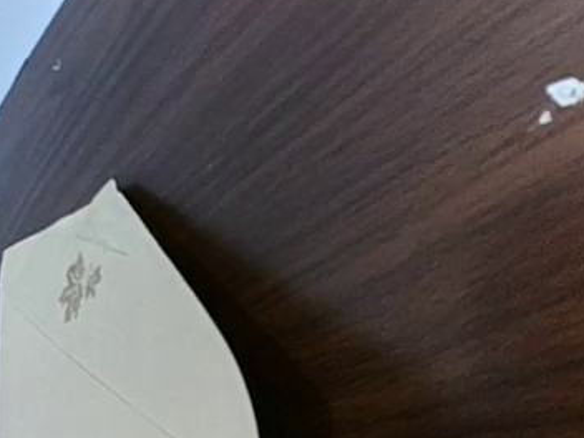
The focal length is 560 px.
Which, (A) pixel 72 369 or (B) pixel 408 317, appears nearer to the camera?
(B) pixel 408 317

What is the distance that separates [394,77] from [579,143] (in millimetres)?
43

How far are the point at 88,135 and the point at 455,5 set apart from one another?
149 mm

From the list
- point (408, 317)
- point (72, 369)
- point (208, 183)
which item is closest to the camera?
point (408, 317)

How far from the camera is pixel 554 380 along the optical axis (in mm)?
87

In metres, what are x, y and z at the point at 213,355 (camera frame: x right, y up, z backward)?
(-0.019, -0.034, -0.135)

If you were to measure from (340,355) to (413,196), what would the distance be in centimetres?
3.7

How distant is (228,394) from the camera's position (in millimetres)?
129

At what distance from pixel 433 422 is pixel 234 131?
8.8cm

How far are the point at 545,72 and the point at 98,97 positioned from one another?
0.537ft

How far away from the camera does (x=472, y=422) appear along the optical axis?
3.78 inches

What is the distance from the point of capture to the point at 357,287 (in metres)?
0.117

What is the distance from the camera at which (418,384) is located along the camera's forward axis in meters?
0.105

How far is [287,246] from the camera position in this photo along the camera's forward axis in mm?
131

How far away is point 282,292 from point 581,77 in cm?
8.0

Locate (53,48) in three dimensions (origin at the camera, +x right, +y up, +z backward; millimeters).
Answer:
(-112, 82, -240)

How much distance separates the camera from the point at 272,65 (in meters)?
0.141

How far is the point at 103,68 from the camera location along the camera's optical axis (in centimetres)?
20.2

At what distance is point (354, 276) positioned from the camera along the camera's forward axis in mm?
118

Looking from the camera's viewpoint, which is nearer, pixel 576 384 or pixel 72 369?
pixel 576 384

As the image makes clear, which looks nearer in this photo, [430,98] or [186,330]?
[430,98]

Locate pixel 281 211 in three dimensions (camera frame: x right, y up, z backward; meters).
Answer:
(-0.003, 0.002, -0.134)

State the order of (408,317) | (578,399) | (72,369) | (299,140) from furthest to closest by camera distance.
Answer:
1. (72,369)
2. (299,140)
3. (408,317)
4. (578,399)
